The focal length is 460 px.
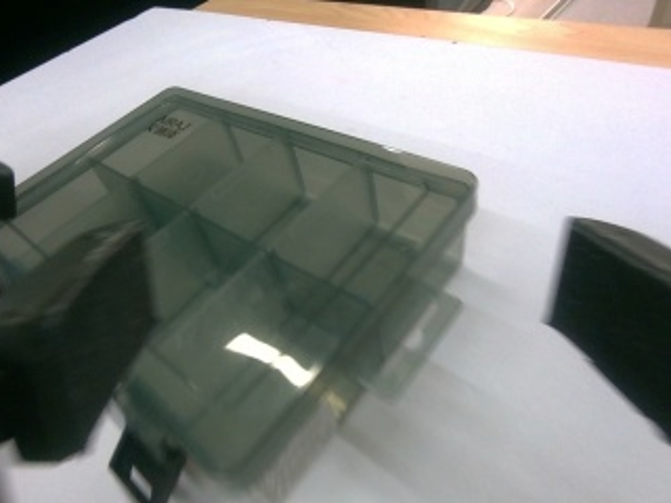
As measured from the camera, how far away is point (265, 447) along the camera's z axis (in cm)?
12.3

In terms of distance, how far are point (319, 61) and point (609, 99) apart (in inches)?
8.20

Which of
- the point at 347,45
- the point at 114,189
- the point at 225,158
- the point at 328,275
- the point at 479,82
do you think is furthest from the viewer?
the point at 347,45

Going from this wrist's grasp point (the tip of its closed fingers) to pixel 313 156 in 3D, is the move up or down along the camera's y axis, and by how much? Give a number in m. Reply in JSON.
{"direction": "up", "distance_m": 0.053}

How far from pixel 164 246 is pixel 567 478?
16.8 cm

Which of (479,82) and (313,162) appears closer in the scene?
(313,162)

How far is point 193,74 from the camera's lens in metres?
0.395

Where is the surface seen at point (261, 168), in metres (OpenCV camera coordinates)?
(-0.036, -0.040, 0.220)

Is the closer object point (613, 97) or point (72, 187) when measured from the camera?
point (72, 187)

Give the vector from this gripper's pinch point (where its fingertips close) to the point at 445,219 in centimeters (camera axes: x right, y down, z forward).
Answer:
(3.5, -1.8, 5.5)

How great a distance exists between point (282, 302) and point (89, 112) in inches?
11.99

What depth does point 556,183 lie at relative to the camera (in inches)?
9.13

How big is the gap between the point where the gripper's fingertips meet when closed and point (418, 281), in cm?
5.6

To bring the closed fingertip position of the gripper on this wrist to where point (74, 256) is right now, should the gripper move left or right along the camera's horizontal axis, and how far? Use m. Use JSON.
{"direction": "left", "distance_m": 0.051}

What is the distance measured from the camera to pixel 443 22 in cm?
43.0

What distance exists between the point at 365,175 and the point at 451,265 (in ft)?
0.179

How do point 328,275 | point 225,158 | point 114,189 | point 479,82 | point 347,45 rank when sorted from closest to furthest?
1. point 328,275
2. point 114,189
3. point 225,158
4. point 479,82
5. point 347,45

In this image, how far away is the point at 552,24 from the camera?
0.392 m

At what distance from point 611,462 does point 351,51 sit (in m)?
0.331

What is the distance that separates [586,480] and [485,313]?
6.6 centimetres

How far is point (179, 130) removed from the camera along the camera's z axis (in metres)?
0.253

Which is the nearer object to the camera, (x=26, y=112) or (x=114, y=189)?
(x=114, y=189)

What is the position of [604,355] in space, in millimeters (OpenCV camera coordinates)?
(48, 19, 83)

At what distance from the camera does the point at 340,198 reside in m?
0.191

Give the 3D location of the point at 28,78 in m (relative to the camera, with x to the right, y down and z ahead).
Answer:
(-0.324, -0.182, 0.465)

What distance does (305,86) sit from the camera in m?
0.344

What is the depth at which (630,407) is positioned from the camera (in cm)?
15.4
